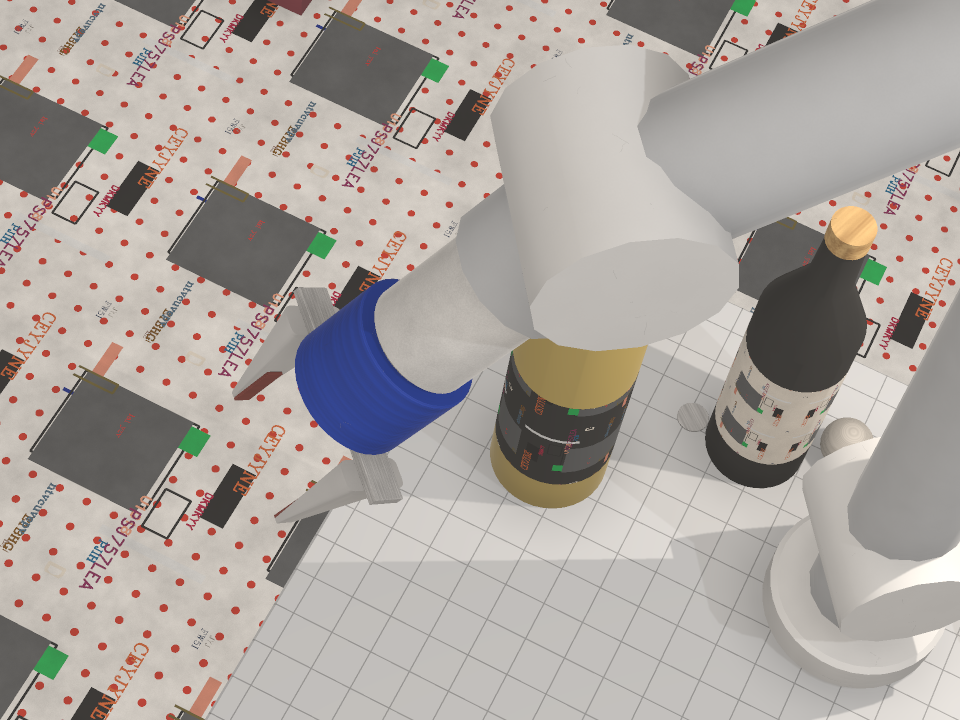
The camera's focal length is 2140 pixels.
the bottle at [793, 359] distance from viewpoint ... 1.43 meters
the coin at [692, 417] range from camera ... 1.61 meters
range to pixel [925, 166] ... 2.83 meters
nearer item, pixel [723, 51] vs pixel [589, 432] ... pixel [589, 432]
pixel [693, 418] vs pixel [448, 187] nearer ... pixel [693, 418]
